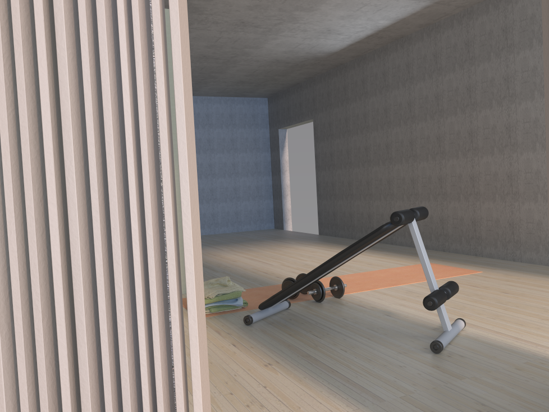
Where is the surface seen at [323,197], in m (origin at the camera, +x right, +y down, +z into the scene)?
(0.85, -0.15, 8.64)

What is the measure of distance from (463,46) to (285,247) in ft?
11.7

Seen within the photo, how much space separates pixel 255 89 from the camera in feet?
31.1

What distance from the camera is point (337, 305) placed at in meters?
3.75

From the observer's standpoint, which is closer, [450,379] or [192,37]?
[450,379]

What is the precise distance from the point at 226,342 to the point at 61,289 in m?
2.33

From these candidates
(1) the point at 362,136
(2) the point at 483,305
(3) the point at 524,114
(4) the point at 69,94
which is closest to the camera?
(4) the point at 69,94

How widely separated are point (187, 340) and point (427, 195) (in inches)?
165

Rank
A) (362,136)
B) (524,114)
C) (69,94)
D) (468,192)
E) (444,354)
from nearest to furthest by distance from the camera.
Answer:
(69,94) < (444,354) < (524,114) < (468,192) < (362,136)

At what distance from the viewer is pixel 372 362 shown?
8.33 feet

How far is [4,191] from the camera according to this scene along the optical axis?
28.7 inches

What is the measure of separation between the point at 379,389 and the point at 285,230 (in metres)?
7.86

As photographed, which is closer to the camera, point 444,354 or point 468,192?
point 444,354

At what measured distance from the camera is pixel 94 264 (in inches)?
32.1

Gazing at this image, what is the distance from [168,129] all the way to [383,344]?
7.54 ft

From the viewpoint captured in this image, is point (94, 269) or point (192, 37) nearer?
point (94, 269)

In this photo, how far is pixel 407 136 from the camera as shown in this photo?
657 centimetres

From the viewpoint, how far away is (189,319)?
0.85 m

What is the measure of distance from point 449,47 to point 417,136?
45.1 inches

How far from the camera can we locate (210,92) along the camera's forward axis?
958cm

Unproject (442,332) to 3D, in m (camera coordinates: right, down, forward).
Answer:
(1.00, 0.75, 2.97)

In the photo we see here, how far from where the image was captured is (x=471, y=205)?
18.6 ft

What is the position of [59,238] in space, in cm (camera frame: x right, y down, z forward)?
(-33, 5, 76)
